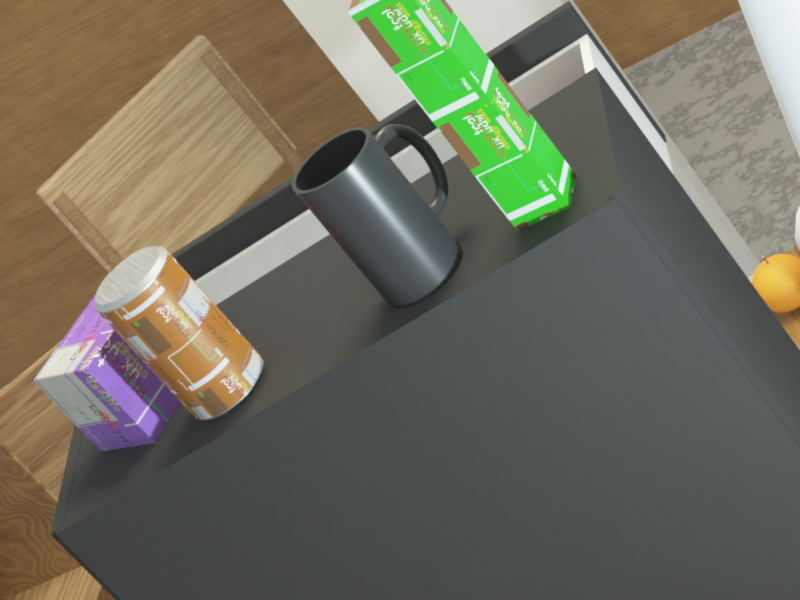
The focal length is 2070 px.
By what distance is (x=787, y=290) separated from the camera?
2.092 meters

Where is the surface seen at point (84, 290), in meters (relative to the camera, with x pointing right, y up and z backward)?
(-0.805, 0.024, -5.296)

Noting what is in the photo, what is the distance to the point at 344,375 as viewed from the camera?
4.804 feet

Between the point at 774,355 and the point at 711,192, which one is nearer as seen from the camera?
the point at 774,355

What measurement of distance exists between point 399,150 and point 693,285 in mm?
414

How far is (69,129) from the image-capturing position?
499.4cm

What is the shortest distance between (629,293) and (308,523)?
0.300 m

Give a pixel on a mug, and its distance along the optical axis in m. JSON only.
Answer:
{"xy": [382, 212], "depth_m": 1.419}

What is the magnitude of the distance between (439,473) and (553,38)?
41.9 cm

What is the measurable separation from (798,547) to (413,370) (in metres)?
0.329

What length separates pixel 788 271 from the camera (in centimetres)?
209.3

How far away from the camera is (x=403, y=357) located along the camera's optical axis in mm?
1457

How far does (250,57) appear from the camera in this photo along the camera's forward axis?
15.718 ft

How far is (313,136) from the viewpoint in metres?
4.899

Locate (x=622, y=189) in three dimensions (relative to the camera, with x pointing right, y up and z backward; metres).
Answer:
(0.150, 0.075, -1.400)

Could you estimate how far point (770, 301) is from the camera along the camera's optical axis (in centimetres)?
210.2

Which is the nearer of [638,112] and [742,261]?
[638,112]

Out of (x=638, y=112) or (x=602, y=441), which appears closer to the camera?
(x=602, y=441)
